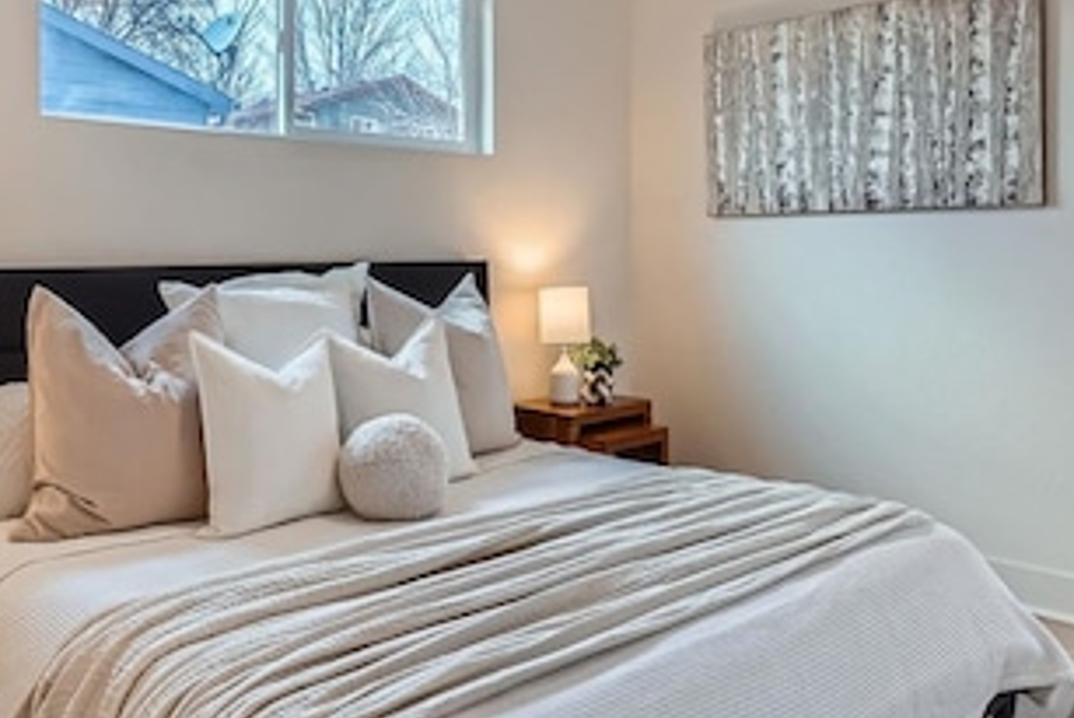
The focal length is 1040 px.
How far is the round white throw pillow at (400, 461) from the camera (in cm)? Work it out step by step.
Edges: (337, 468), (449, 468)
Physical span ≈ 25.9 cm
Apparent span = 449 - 337 = 112 px
Depth = focal length · physical span / apparent span = 1040 · 25.9 / 112 = 240.5 cm
